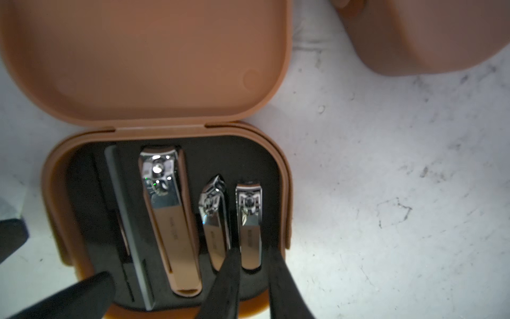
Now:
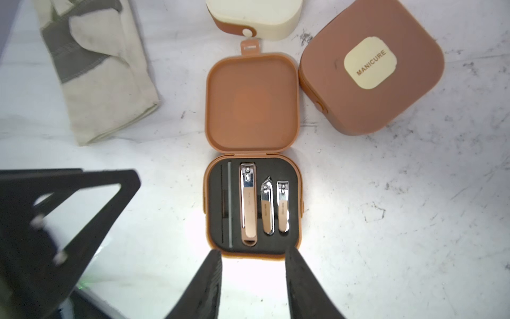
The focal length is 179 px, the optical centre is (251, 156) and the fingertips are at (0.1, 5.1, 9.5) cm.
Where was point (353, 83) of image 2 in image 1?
out of view
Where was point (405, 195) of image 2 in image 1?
[445, 183]
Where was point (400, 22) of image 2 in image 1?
out of view
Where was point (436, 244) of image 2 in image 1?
[461, 244]
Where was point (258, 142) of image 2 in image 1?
[185, 94]
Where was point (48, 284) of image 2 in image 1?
out of view
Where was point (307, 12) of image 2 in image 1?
out of view
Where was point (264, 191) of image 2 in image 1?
[208, 209]
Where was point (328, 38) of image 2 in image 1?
out of view
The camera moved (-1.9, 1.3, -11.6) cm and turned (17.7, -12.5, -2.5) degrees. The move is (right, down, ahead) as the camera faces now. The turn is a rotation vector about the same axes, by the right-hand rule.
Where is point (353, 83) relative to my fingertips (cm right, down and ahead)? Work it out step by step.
In image 1: out of view, so can't triangulate
Depth ≈ 17.2 cm
Right of the camera ≈ 9.8 cm
Down from the camera ≈ -6.5 cm
Offset = (right, down, depth) - fingertips = (9.8, -6.5, 17.2) - (0.1, 5.1, 9.5) = (9.7, -11.6, 7.7) cm
Between the fingers? no
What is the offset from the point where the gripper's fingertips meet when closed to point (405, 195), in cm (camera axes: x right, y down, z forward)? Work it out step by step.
In image 1: (445, 183)
Lens distortion: small
Corrected for the turn = (445, 183) rotated by (-17.7, 12.5, 2.5) degrees = (598, 283)
Disparity in x = 598 - 405 = 193 px
Pixels from centre = 598 - 251 = 347 px
Depth = (focal length * move right - pixels from centre * move ahead) / disparity = (179 * (-1.9) - 347 * (-11.6)) / 193 = (-340.1 - (-4025.2)) / 193 = 3685.1 / 193 = 19.1 cm
Right of the camera ≈ 16.4 cm
Down from the camera ≈ 3.9 cm
Offset = (right, down, depth) - fingertips = (16.4, 3.9, 19.1) - (0.1, 5.1, 9.5) = (16.3, -1.2, 9.6) cm
Between the fingers? no
